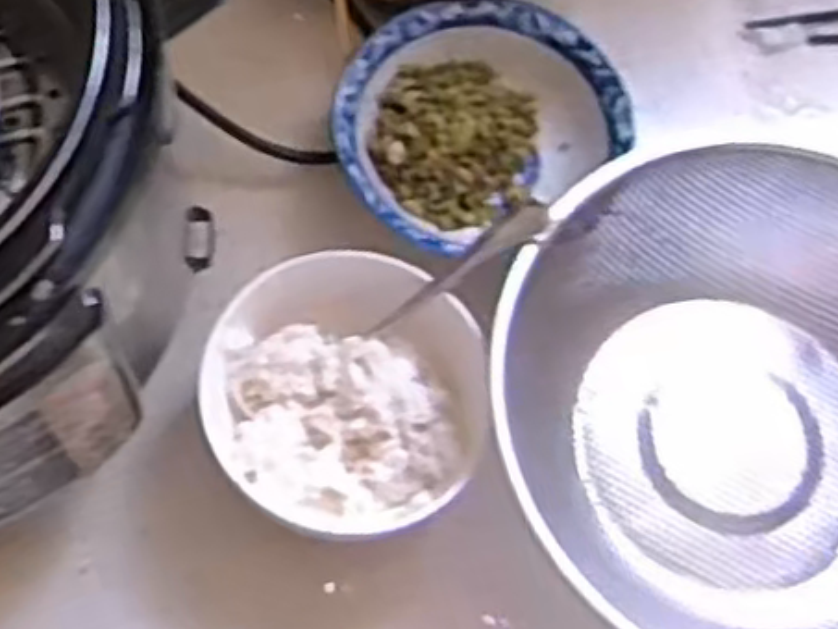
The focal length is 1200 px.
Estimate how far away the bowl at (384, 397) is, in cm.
56.1
